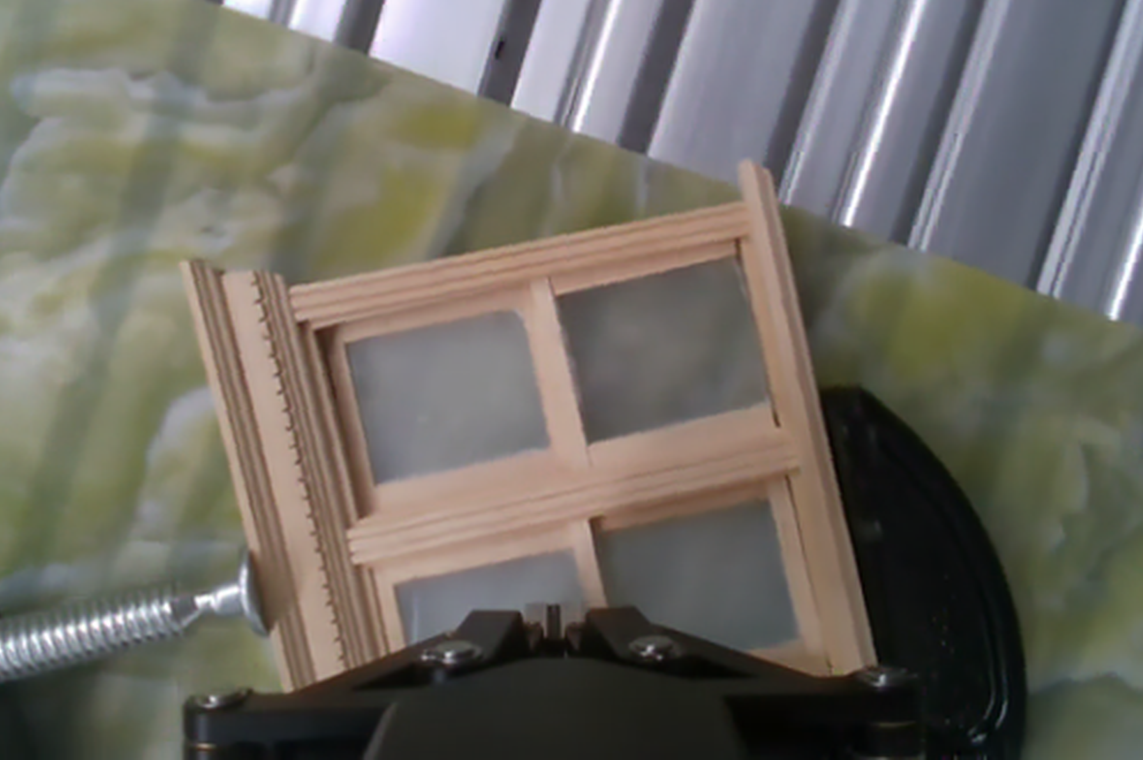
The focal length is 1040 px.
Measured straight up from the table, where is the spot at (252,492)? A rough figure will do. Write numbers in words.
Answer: Twenty-four millimetres.
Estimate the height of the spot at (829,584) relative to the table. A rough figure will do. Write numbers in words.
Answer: Twenty-six millimetres.
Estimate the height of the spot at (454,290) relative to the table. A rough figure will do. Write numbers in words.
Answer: Eighteen millimetres.
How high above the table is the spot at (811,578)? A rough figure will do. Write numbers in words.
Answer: Eighteen millimetres.
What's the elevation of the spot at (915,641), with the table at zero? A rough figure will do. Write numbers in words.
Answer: Eighteen millimetres.
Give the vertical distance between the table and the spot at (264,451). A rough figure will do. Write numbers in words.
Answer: Twenty-one millimetres.
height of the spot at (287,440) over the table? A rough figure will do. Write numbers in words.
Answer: Twenty-two millimetres.
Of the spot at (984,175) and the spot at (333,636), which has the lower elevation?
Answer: The spot at (984,175).
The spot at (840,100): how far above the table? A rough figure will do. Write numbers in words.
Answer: Zero millimetres.
